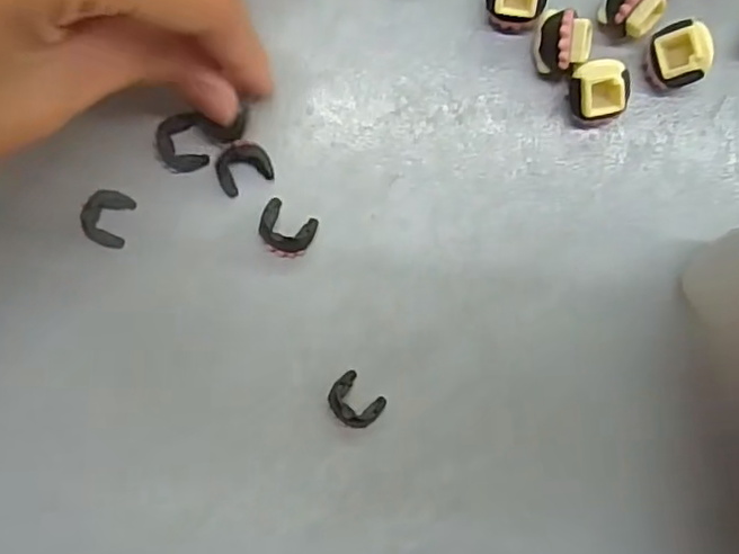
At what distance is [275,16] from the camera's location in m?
0.195

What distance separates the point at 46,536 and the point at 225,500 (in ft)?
0.192

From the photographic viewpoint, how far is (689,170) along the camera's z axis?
18.5cm

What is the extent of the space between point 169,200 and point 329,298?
0.055m

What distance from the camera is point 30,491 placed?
215 mm

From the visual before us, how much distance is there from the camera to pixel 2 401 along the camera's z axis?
21.5 cm

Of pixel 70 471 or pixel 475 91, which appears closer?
pixel 475 91

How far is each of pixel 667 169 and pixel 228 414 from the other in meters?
0.148

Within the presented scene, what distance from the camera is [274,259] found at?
7.84 inches

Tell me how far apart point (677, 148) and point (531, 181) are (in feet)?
0.139

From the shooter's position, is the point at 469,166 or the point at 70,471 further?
the point at 70,471

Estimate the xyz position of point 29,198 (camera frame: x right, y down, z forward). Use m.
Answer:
(-0.098, -0.022, 0.206)

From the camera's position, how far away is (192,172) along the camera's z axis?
0.656 ft

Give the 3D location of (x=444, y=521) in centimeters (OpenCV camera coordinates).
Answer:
(2.3, 7.4, 19.6)

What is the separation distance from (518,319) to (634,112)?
0.221ft

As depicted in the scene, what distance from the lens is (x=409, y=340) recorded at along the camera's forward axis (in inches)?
7.70

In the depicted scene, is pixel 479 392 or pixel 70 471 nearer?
pixel 479 392

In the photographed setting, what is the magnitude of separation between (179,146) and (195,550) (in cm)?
12.1

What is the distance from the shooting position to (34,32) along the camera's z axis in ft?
0.422

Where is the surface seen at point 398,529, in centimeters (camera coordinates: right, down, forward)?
(0.9, 7.6, 19.8)

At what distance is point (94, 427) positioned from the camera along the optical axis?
0.697 feet
